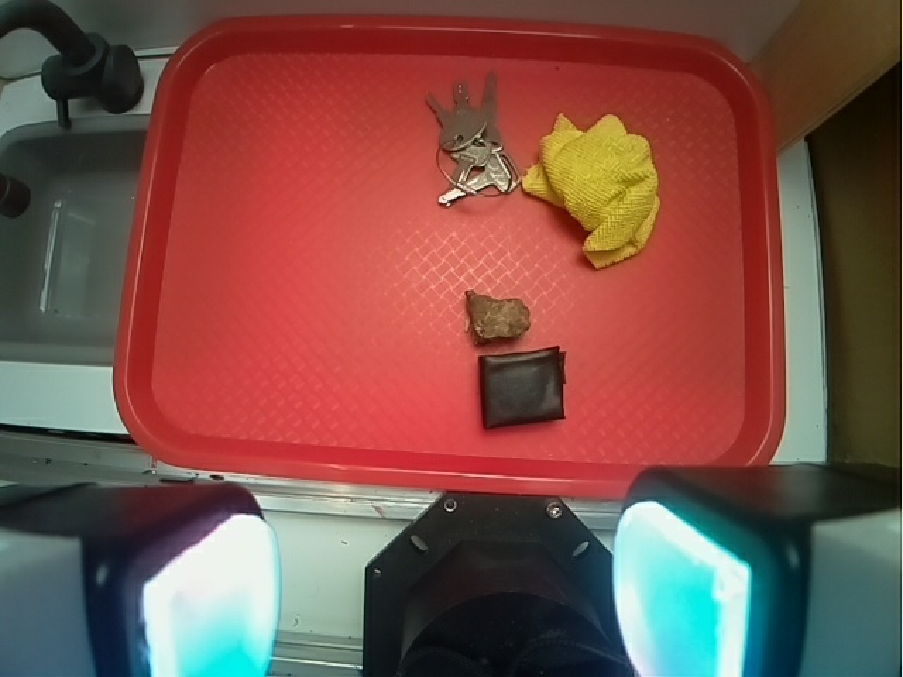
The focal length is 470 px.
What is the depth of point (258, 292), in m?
0.302
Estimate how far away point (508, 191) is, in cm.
30.0
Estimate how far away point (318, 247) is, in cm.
30.4
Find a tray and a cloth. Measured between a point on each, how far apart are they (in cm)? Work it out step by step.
Tray: at (282, 423), depth ≈ 29.2 cm
Cloth: at (600, 185), depth ≈ 27.6 cm
Gap in the image plane ≈ 24.3 cm
Depth gap = 29.2 - 27.6 = 1.6 cm
Total distance = √(gap in the image plane² + depth gap²) = √(24.3² + 1.6²) = 24.4 cm
